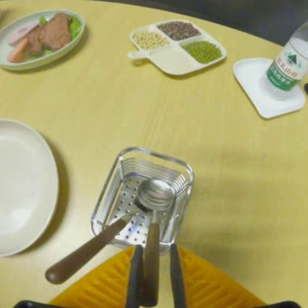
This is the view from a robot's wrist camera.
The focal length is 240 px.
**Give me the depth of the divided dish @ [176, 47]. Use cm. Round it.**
42 cm

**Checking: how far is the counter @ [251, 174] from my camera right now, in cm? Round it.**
35 cm

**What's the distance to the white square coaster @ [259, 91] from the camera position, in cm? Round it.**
40 cm

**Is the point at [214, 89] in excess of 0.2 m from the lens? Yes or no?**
yes

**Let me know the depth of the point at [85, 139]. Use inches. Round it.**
14 in

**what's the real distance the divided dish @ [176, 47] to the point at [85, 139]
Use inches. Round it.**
10 in

